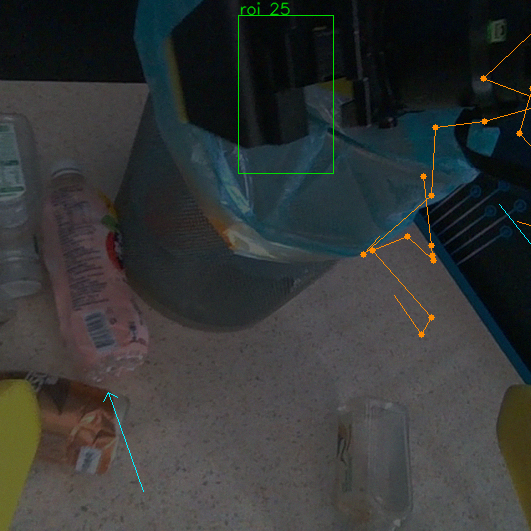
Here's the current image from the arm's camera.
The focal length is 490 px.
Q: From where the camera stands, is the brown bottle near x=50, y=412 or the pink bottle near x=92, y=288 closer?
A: the brown bottle
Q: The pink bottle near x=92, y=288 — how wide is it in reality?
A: 2.3 inches
